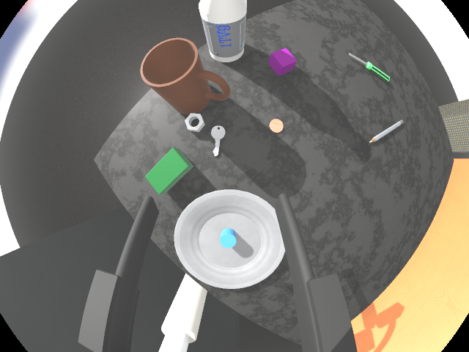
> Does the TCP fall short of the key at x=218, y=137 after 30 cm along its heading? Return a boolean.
False
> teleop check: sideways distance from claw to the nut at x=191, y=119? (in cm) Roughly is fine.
Left 5 cm.
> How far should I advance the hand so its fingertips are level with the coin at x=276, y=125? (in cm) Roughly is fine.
About 15 cm.
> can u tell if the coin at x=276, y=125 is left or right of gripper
Right.
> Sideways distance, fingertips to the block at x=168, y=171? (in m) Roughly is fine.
Left 0.07 m.
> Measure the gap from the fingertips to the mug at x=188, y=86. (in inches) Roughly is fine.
About 5 in.
